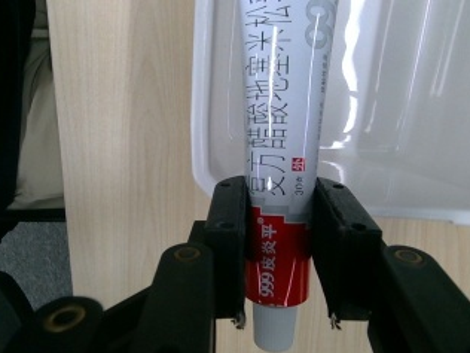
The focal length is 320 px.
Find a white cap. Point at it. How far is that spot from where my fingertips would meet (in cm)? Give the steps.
Where the fingertips would meet: at (272, 197), depth ~ 11.2 cm
White cap: at (274, 319), depth ~ 9.6 cm
Ahead = object depth - fingertip depth = 9.6 - 11.2 = -1.6 cm
Right of the fingertips ~ -0.1 cm
Down from the fingertips ~ 3.5 cm
Straight-line distance = sqrt(ahead**2 + right**2 + down**2) = sqrt((-1.6)**2 + (-0.1)**2 + 3.5**2) = 3.8 cm
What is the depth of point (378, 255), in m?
0.072
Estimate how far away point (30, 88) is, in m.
0.307
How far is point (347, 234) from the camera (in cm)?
7.3
